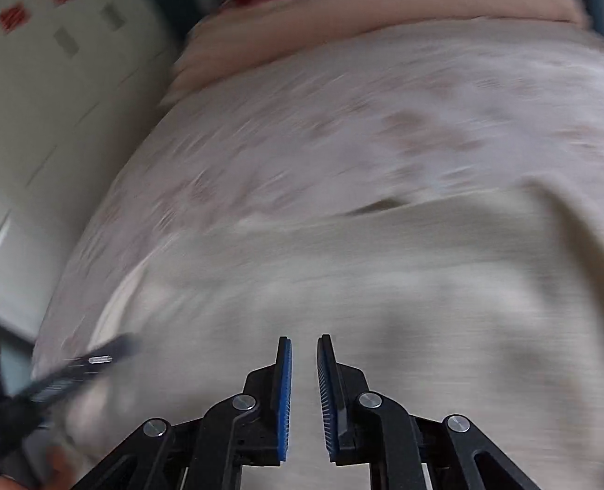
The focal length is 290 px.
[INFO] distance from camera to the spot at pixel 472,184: 8.9 in
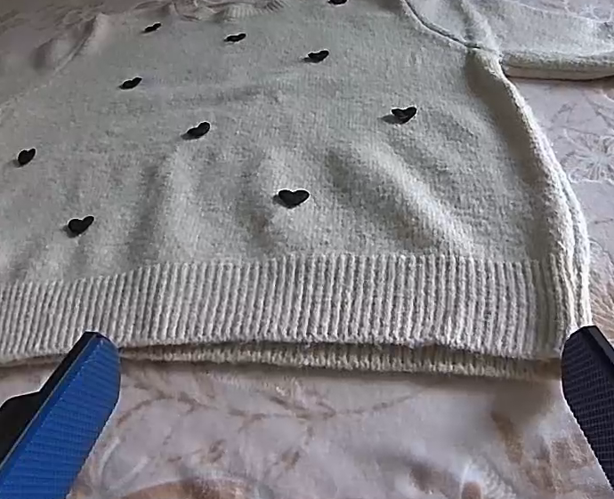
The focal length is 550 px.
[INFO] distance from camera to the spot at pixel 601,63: 15.7 in
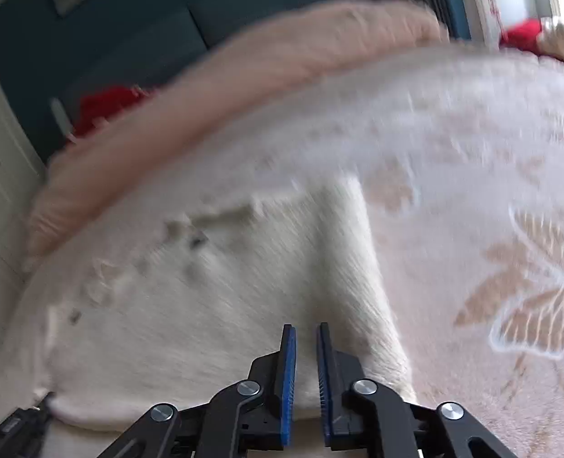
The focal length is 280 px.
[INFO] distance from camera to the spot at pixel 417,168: 10.0 in
